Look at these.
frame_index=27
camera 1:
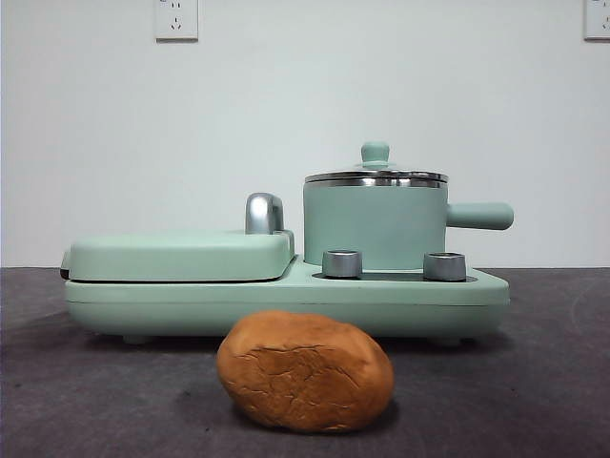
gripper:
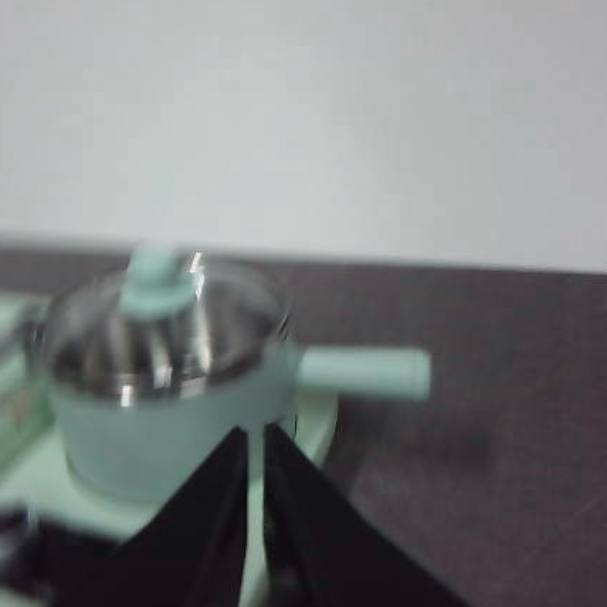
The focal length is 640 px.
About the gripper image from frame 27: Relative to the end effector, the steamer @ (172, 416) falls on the left.
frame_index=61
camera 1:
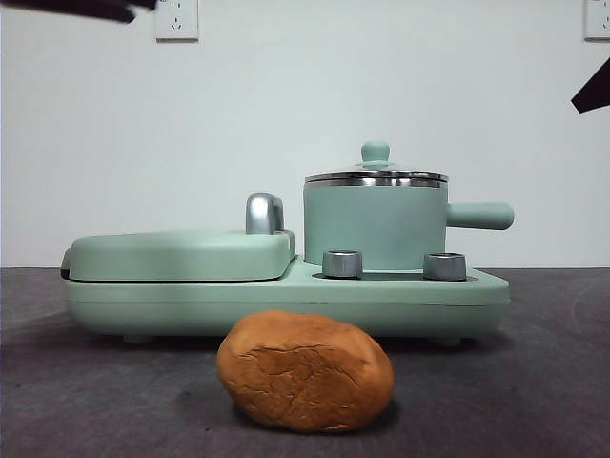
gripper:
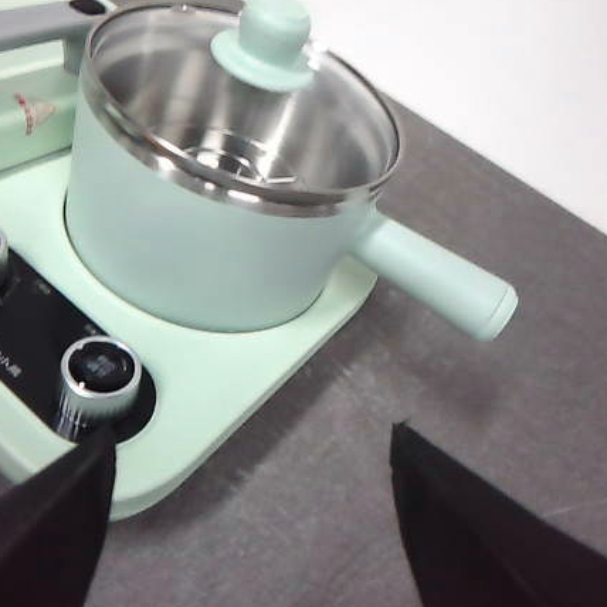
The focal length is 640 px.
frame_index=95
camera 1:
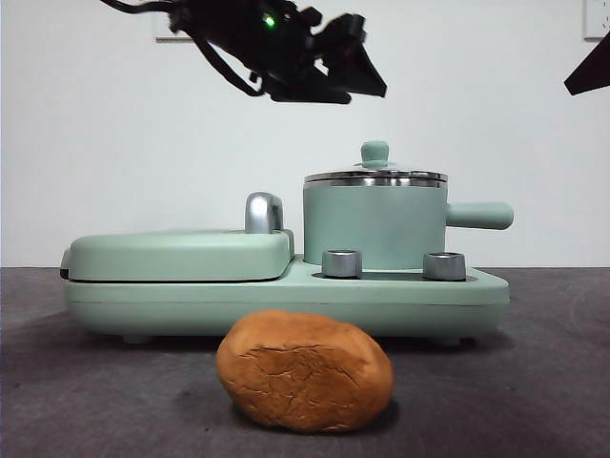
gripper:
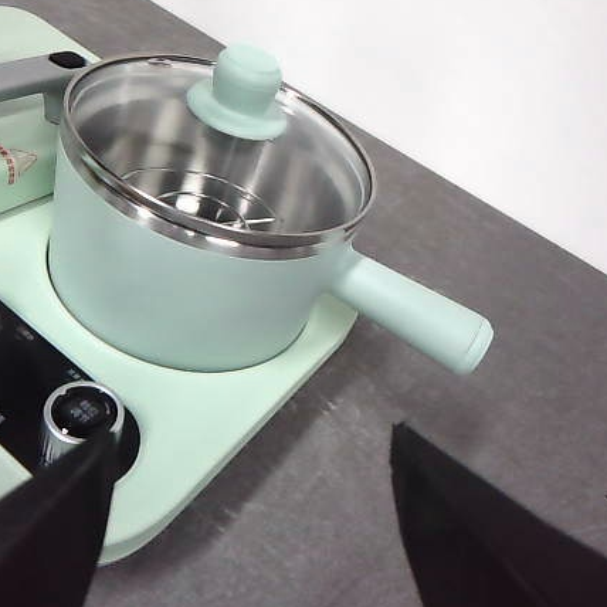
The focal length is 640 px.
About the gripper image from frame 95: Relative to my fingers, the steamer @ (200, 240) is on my left.
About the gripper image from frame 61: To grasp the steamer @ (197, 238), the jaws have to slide left.
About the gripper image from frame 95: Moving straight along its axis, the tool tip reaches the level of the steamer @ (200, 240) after 15.2 centimeters.
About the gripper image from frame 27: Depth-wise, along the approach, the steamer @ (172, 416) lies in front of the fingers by 18.8 centimeters.
